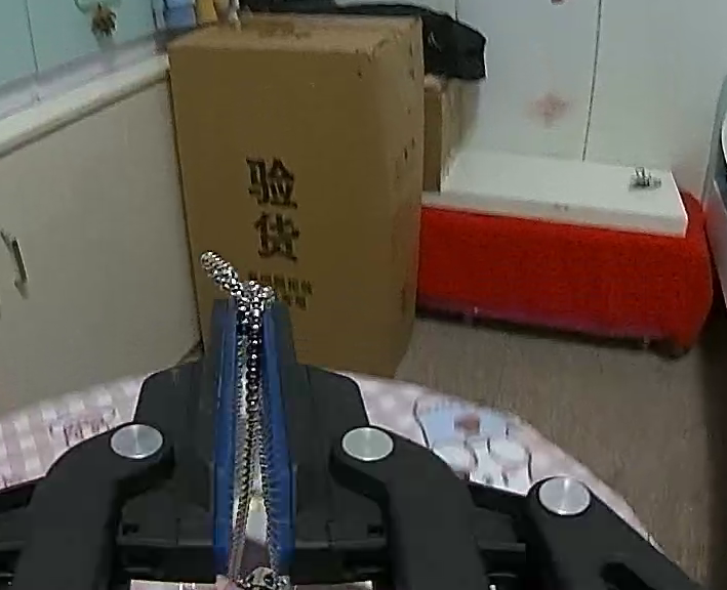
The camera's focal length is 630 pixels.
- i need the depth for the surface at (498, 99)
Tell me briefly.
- From the viewpoint of this photo, the surface at (498, 99) is 168 centimetres away.
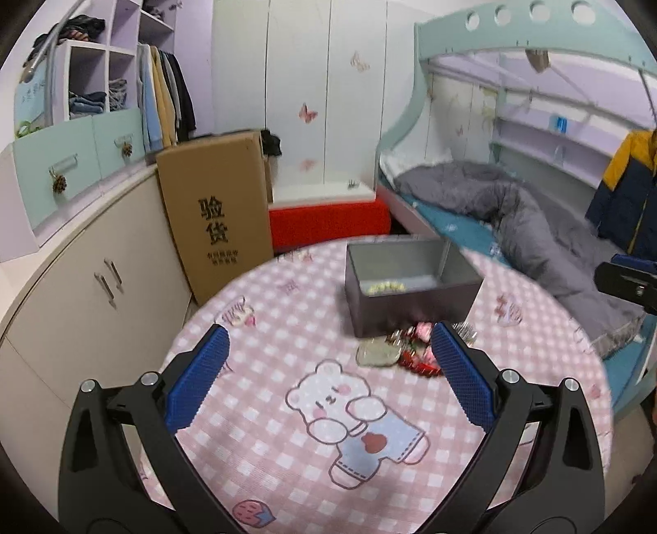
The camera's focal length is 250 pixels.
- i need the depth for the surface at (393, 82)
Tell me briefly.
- From the viewpoint of this photo, the surface at (393, 82) is 143 centimetres away.
